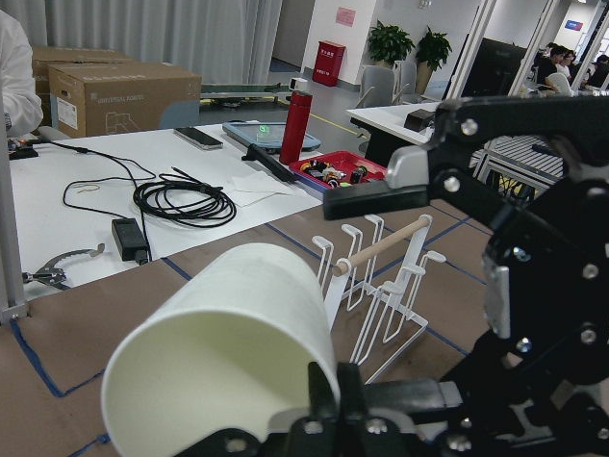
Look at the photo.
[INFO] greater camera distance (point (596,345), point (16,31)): Point (16,31)
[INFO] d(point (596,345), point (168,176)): 1.085 m
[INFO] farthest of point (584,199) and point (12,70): Point (12,70)
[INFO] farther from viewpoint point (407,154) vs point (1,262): Point (1,262)
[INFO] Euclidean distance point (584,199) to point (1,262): 0.559 m
